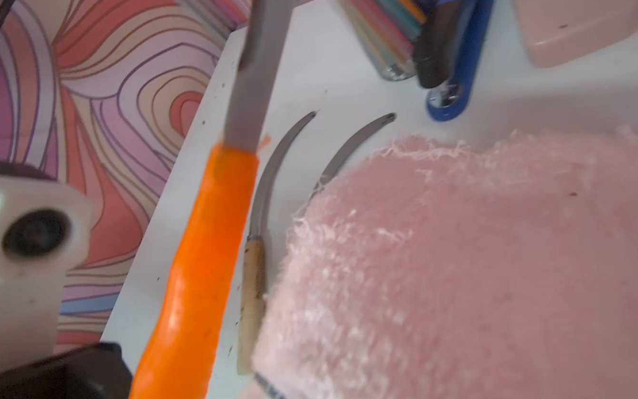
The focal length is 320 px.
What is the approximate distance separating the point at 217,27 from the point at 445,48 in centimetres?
59.7

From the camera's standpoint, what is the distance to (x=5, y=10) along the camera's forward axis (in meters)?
0.423

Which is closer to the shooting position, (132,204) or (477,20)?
(477,20)

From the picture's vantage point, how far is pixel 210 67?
2.374 ft

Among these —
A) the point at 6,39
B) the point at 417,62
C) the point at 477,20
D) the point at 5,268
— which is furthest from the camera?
the point at 6,39

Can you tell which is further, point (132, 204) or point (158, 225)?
point (132, 204)

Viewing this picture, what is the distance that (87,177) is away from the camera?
0.590 m

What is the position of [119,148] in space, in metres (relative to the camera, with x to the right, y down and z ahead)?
(-0.366, -0.087, 0.620)

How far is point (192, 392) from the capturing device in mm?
87

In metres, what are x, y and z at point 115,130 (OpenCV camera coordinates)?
(-0.367, -0.116, 0.613)

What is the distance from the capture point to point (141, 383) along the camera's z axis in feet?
0.294

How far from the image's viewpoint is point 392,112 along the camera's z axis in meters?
0.327

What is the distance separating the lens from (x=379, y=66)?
0.333m

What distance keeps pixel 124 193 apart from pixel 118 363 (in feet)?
1.824

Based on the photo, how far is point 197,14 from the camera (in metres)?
0.682

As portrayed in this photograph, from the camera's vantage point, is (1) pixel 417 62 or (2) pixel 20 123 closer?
(1) pixel 417 62

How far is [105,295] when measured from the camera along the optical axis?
62.4cm

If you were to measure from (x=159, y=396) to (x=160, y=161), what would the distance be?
2.155 feet

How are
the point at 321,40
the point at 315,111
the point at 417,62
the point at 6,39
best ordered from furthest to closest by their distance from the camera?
the point at 6,39
the point at 321,40
the point at 315,111
the point at 417,62

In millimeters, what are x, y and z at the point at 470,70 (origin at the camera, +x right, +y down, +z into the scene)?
(133, -105, 277)

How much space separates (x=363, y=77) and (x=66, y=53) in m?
0.502

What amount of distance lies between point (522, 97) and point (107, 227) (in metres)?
0.676
